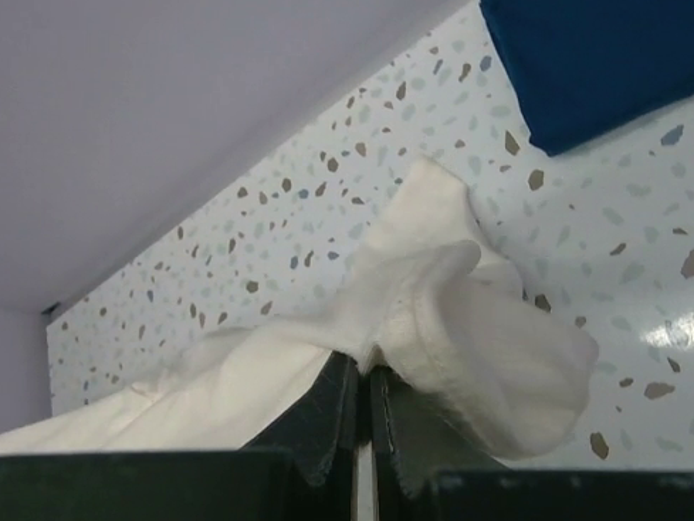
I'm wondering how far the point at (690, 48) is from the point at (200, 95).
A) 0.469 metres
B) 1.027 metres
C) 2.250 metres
A
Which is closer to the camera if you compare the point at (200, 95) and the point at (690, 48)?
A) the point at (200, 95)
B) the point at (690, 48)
B
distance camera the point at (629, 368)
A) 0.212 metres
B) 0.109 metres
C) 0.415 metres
C
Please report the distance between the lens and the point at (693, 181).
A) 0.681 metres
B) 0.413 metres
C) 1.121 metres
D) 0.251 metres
B
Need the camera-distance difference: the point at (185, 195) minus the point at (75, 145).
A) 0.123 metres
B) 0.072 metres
A
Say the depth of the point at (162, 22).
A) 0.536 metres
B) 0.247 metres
A
